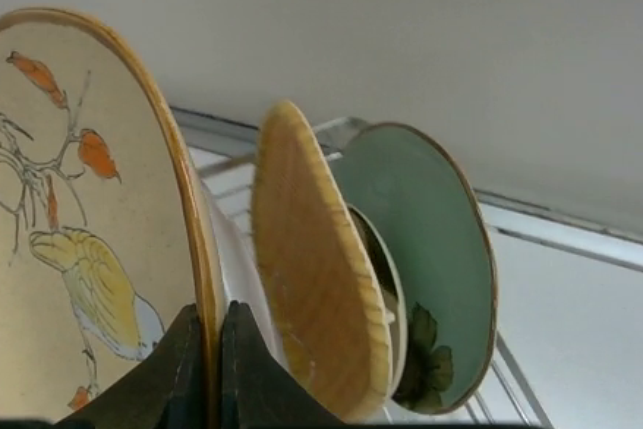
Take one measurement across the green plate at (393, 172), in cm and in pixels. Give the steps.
Actual span ≈ 17.3 cm
Edges: (388, 123), (462, 401)
Span in the image = √((462 - 388)² + (401 - 123)²) = 288 px
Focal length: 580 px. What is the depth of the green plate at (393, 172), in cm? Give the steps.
Depth = focal length · actual span / span in the image = 580 · 17.3 / 288 = 34.8 cm
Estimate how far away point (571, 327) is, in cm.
46.7
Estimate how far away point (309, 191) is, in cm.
31.7
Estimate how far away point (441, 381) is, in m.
0.352
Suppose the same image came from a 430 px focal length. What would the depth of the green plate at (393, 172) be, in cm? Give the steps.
Depth = focal length · actual span / span in the image = 430 · 17.3 / 288 = 25.8 cm
